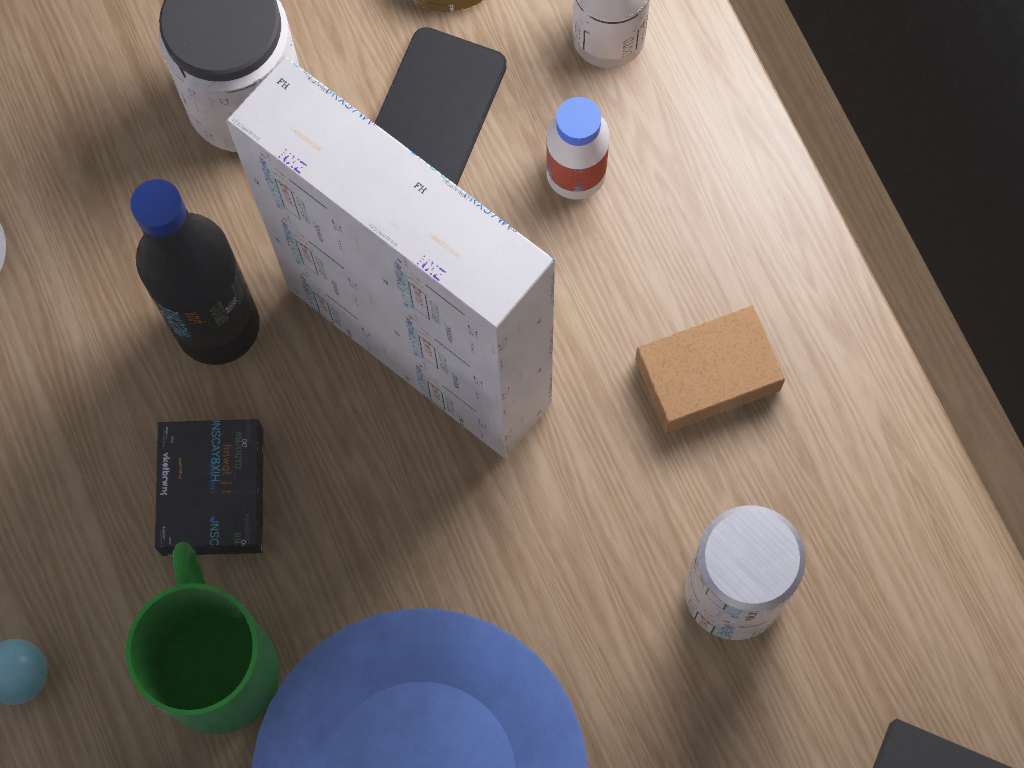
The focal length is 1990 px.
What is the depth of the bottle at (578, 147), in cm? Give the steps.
True size ≈ 4.1 cm
Opposite edges: (547, 146), (607, 149)
Apparent size = √((607 - 547)² + (149 - 146)²) = 60 px
Depth = focal length · true size / apparent size = 1990 · 4.1 / 60 = 136.0 cm
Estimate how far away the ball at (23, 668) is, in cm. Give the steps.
True size ≈ 4.0 cm
Opposite edges: (23, 702), (24, 640)
Apparent size = √((24 - 23)² + (702 - 640)²) = 62 px
Depth = focal length · true size / apparent size = 1990 · 4.0 / 62 = 128.4 cm
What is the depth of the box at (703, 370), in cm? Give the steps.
True size ≈ 9.0 cm
Opposite edges: (648, 391), (770, 346)
Apparent size = √((770 - 648)² + (391 - 346)²) = 130 px
Depth = focal length · true size / apparent size = 1990 · 9.0 / 130 = 137.8 cm
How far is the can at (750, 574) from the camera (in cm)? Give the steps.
True size ≈ 6.4 cm
Opposite edges: (695, 554), (793, 591)
Apparent size = √((793 - 695)² + (591 - 554)²) = 105 px
Depth = focal length · true size / apparent size = 1990 · 6.4 / 105 = 121.3 cm
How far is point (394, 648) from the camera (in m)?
1.313
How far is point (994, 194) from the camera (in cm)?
179.9
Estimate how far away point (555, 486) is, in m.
1.354
